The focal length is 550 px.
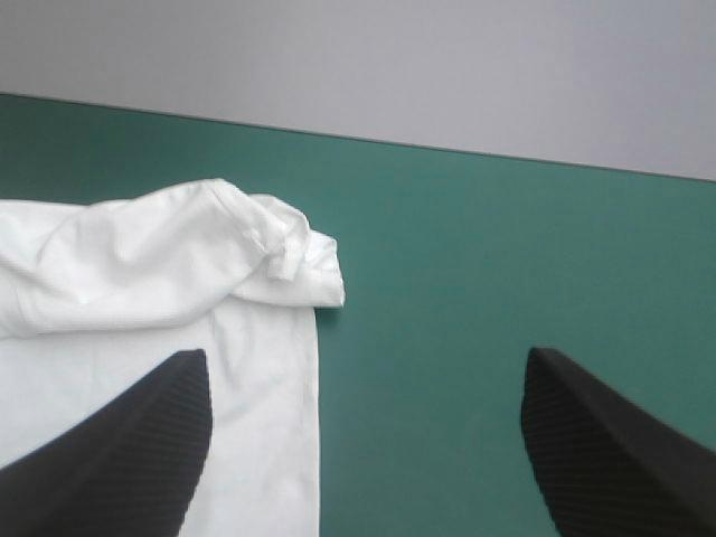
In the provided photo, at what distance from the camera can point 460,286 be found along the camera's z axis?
0.46 meters

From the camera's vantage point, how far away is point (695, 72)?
0.58 m

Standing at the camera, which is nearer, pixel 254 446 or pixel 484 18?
pixel 254 446

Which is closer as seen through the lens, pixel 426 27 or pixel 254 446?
pixel 254 446

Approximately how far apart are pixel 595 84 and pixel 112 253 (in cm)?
48.2

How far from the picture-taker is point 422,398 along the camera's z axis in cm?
41.7

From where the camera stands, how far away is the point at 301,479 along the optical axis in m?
0.37

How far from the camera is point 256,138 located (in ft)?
1.64

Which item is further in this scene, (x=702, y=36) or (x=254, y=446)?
(x=702, y=36)

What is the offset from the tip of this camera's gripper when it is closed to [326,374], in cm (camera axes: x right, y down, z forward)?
(-2.4, 6.6, 29.1)

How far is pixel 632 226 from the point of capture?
1.699 ft

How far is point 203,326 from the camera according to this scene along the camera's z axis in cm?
40.7

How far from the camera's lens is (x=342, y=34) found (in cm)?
55.0

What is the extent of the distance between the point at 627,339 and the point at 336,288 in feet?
0.82

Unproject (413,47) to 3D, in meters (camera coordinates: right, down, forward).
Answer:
(0.056, -0.195, 0.555)

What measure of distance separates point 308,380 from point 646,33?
1.613 feet

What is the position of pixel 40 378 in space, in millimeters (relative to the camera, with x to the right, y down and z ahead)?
(-214, 92, 377)

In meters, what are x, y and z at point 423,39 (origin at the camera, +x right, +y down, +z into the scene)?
(0.067, -0.204, 0.559)

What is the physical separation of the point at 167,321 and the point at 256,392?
82mm

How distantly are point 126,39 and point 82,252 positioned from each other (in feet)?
0.73

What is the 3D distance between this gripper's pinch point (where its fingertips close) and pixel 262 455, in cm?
28.5

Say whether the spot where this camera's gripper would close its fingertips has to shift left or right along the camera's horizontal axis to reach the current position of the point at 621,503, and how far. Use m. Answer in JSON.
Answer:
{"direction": "right", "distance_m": 0.037}

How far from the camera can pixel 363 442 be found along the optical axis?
1.302 ft

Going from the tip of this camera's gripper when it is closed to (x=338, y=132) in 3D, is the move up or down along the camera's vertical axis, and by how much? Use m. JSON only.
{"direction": "up", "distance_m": 0.134}

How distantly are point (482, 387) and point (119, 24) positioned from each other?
458 mm
